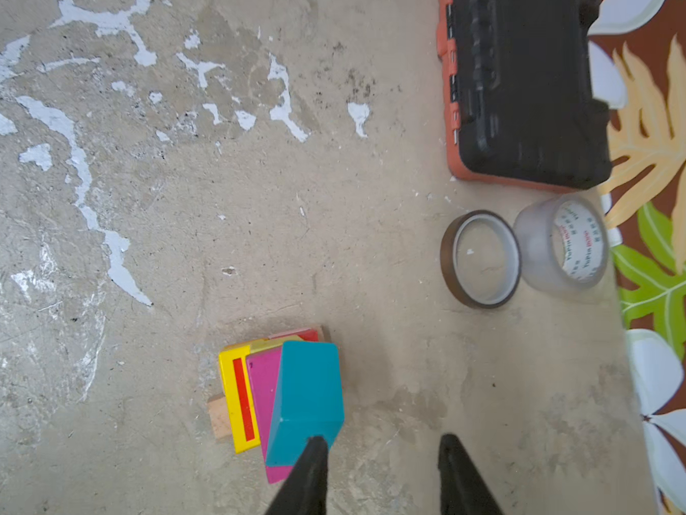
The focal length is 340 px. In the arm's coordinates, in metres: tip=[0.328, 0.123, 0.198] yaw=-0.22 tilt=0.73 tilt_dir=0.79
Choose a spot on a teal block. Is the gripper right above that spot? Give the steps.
Teal block: at (309, 411)
Going straight down, the gripper lands at: (304, 393)
Gap right in the image ~ 0.002 m
Gap up in the image ~ -0.008 m
Image right, in the arm's axes = (cos(yaw), sin(yaw)) = (cos(-0.22), sin(-0.22)) = (0.976, -0.218)
Image up, in the arm's axes = (-sin(yaw), cos(yaw)) = (0.218, 0.976)
Move = gap right * image right + gap up * image up = 0.002 * (0.976, -0.218) + (-0.008) * (0.218, 0.976) = (0.000, -0.008) m
Goal = tip + move = (0.328, 0.123) + (0.000, -0.008) = (0.328, 0.115) m
Length of the move = sqrt(0.000**2 + (-0.008)**2) = 0.008 m
Lined up (within 0.02 m)? 0.008 < 0.02, so yes
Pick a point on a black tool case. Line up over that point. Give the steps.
Black tool case: at (526, 118)
Going straight down, the gripper lands at: (304, 393)
Gap right in the image ~ 0.210 m
Gap up in the image ~ 0.202 m
Image right, in the arm's axes = (cos(yaw), sin(yaw)) = (cos(-0.22), sin(-0.22)) = (0.976, -0.218)
Image up, in the arm's axes = (-sin(yaw), cos(yaw)) = (0.218, 0.976)
Move = gap right * image right + gap up * image up = 0.210 * (0.976, -0.218) + 0.202 * (0.218, 0.976) = (0.249, 0.151) m
Goal = tip + move = (0.328, 0.123) + (0.249, 0.151) = (0.577, 0.274) m
Length of the move = sqrt(0.249**2 + 0.151**2) = 0.291 m
Lined up before moving (within 0.02 m)? 0.291 >= 0.02, so no
